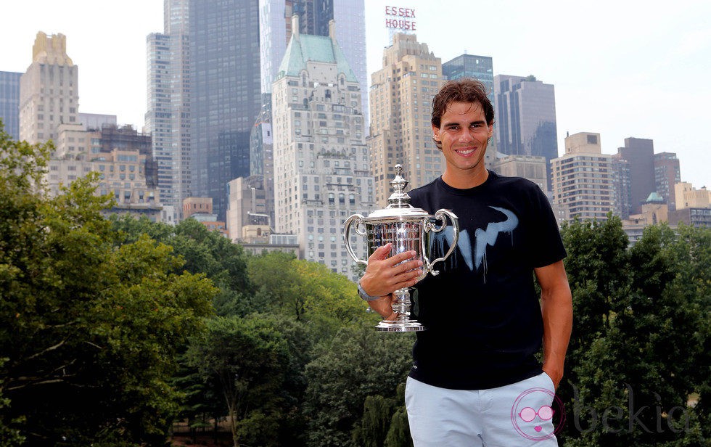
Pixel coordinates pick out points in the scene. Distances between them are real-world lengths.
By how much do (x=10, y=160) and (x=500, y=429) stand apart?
64.6ft

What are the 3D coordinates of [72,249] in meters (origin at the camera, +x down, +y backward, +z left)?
(0.65, -18.67, 6.95)

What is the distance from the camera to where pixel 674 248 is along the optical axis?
142ft

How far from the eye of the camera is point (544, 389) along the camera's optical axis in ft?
12.3

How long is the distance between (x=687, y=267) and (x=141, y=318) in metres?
35.3

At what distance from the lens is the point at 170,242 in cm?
4950

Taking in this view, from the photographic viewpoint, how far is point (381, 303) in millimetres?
4051

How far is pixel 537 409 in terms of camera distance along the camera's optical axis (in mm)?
3684

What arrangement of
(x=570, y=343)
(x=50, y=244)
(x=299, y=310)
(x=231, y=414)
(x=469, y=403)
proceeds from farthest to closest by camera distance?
(x=299, y=310) > (x=231, y=414) > (x=570, y=343) > (x=50, y=244) > (x=469, y=403)

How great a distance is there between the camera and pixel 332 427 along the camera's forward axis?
115ft

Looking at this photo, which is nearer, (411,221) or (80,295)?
(411,221)

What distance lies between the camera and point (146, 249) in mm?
22250

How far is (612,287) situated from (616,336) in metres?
1.59

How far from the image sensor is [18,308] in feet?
58.9

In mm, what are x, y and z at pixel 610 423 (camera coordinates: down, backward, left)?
(5880, -22344, -7502)

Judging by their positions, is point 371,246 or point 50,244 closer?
point 371,246

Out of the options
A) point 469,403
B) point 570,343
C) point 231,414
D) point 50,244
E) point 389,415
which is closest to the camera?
point 469,403

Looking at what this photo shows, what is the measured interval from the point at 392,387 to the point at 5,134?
20.3m

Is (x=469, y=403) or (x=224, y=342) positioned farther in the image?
(x=224, y=342)

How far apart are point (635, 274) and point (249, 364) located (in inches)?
787

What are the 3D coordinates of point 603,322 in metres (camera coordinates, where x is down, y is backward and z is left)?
(3.11, -23.86, -7.78)

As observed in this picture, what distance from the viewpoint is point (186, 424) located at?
158 ft

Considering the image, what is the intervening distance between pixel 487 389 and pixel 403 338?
3356 cm
